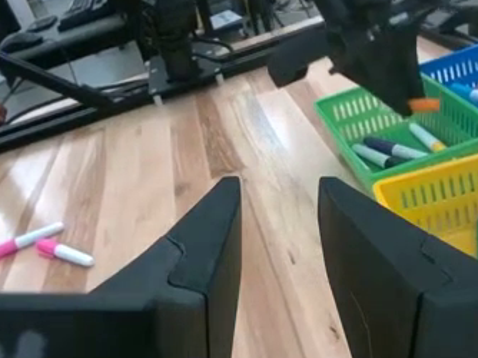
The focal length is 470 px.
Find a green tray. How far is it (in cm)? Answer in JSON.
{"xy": [355, 116], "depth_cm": 48.2}
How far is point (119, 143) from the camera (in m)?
0.66
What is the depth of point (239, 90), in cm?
70.7
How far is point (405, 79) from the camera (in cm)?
38.8
